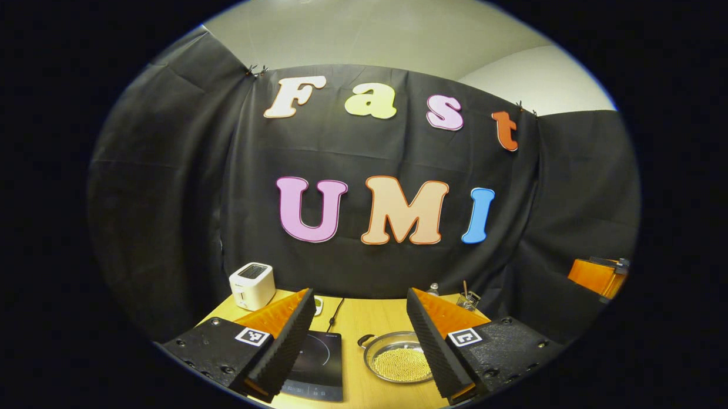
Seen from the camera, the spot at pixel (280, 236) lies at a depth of 74.3 cm.
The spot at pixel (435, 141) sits 74.6 cm from the camera.
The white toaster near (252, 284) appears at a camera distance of 52.4 cm.
